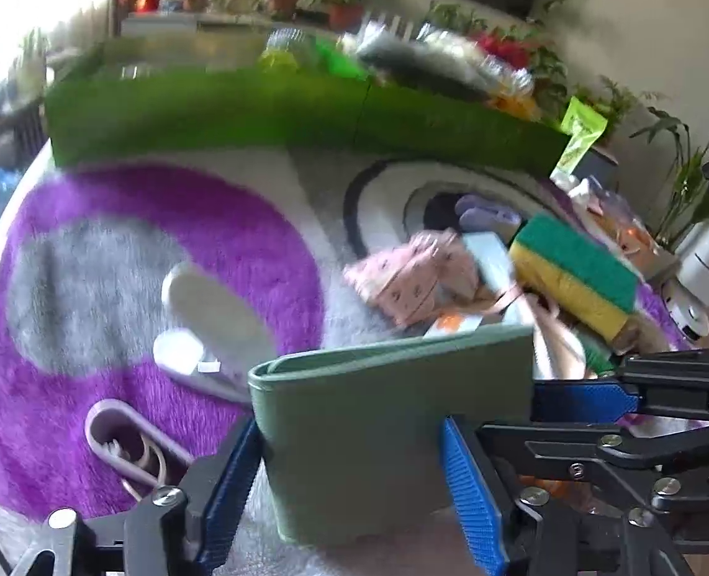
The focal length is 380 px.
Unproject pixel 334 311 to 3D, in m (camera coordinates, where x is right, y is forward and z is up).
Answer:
(-0.010, 0.197, -0.012)

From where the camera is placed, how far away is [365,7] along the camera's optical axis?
1348 millimetres

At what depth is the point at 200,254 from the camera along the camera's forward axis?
0.203 metres

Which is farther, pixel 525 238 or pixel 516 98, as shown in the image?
pixel 516 98

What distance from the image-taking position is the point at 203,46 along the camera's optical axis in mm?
362

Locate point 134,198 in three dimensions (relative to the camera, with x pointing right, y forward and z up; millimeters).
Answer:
(-148, 224, 64)

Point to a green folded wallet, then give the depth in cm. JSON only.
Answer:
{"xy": [387, 421], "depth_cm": 10.9}

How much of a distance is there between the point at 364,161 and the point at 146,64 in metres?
0.297

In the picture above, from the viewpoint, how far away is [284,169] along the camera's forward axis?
28.3cm

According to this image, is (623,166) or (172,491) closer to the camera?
(172,491)

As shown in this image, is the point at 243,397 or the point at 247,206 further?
the point at 247,206

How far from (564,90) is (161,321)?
4.927ft

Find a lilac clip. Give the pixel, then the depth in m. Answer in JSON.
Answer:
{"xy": [133, 445], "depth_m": 0.119}

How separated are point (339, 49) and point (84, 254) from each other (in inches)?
14.73

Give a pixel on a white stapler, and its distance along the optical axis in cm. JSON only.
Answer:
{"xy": [213, 321], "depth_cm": 12.8}

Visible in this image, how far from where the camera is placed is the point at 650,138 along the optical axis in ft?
3.579

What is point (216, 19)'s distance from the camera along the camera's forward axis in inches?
57.51

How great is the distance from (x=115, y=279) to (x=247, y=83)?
173mm

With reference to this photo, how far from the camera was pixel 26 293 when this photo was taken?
5.96 inches

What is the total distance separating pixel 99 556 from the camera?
2.05 inches
